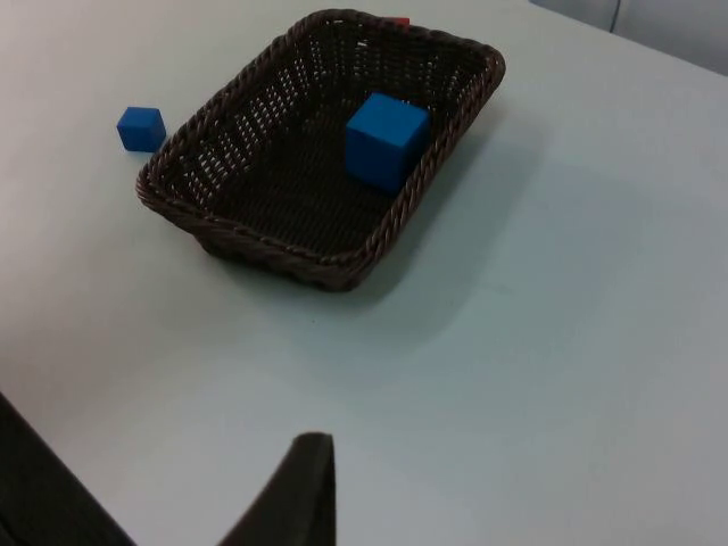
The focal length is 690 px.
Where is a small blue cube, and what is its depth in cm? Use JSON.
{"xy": [140, 127], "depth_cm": 59.8}
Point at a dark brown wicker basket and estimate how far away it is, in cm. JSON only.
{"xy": [274, 254], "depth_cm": 45.0}
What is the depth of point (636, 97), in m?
0.66
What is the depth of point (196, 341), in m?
0.48
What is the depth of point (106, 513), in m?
0.40
